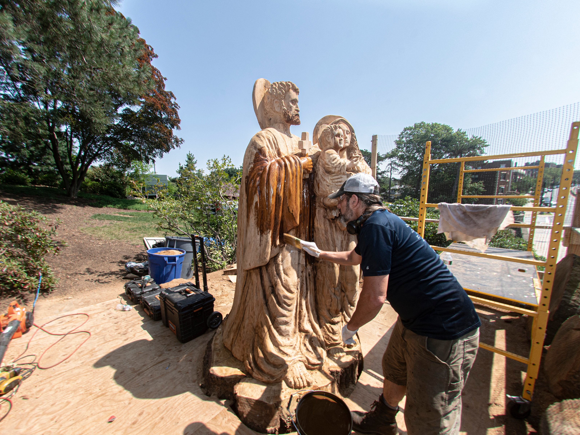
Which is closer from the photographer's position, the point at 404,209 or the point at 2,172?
the point at 404,209

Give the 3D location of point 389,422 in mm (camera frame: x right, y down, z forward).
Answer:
(849, 1770, 2145)

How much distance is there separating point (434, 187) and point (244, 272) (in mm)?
14214

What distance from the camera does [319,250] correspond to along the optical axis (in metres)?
2.07

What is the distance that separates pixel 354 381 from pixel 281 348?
1.00 meters

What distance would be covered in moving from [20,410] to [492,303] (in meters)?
4.88

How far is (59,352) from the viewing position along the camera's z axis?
309 cm

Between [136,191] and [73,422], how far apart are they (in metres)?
5.41

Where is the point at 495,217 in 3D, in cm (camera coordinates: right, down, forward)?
(212, 0, 262)

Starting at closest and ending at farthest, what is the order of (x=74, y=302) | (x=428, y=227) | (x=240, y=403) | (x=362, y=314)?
(x=362, y=314) < (x=240, y=403) < (x=74, y=302) < (x=428, y=227)

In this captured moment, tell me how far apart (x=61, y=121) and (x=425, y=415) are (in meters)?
17.9

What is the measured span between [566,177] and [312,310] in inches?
106

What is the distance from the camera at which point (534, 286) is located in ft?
10.8

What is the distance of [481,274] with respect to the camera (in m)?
3.61

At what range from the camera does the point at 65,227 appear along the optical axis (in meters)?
10.2

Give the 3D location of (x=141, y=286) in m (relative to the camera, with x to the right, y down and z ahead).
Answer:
(-2.92, 1.34, 4.59)

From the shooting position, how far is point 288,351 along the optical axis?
2.26 metres

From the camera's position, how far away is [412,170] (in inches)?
664

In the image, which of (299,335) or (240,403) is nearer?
(240,403)

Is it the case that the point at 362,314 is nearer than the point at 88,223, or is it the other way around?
the point at 362,314

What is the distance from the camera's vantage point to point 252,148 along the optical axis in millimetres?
2302

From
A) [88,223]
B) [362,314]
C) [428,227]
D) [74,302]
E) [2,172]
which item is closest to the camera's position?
[362,314]

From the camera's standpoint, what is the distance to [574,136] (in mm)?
2328
